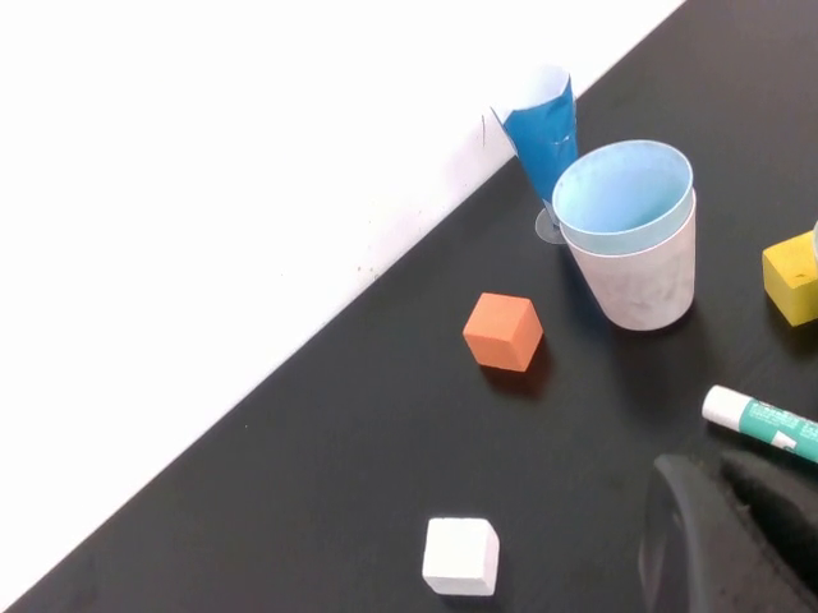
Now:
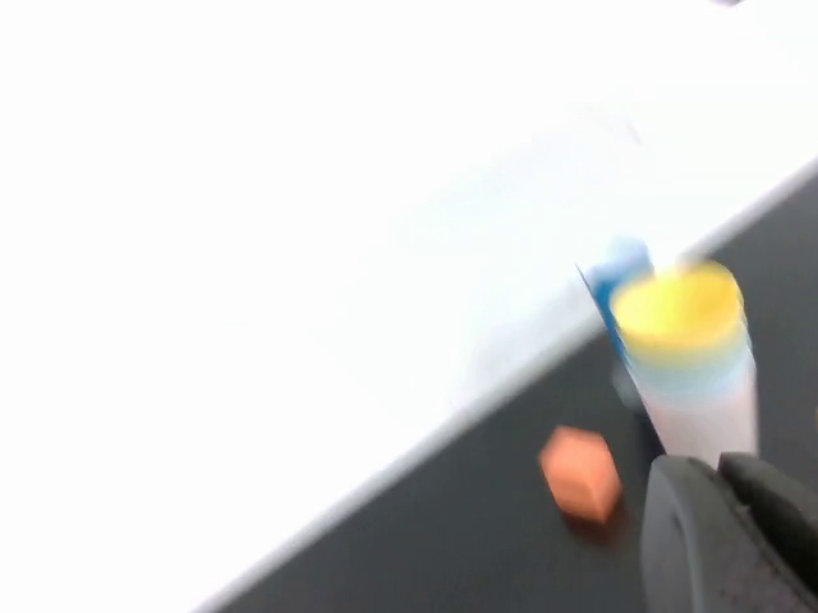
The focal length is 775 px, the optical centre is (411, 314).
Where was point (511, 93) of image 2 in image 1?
out of view
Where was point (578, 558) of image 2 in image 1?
[504, 422]
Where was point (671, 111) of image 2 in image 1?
out of view
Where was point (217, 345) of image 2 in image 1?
[58, 238]
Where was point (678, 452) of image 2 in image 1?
[603, 301]
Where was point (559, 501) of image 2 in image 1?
[478, 357]
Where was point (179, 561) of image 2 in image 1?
[68, 479]
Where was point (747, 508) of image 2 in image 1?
on the gripper
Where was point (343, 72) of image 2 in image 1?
out of view
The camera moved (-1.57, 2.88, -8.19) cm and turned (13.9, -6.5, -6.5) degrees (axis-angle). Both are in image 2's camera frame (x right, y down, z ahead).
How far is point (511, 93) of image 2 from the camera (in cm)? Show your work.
Same point in image 1: out of view, so can't triangulate
Depth by eye ≈ 65.5 cm
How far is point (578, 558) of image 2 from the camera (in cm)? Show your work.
Same point in image 1: (504, 422)
Lens distortion: small
Corrected for the turn = (504, 422) rotated by (-13.9, 6.5, 6.5) degrees = (579, 645)
Disparity in y = 645 - 558 = 87 px
Pixels from centre = 645 - 314 = 331 px
Depth = (focal length × move down - pixels from centre × move ahead) / disparity = (775 × 2.88 - 331 × (-8.19)) / 87 = (2232 - (-2710.89)) / 87 = 4942.89 / 87 = 56.8 cm
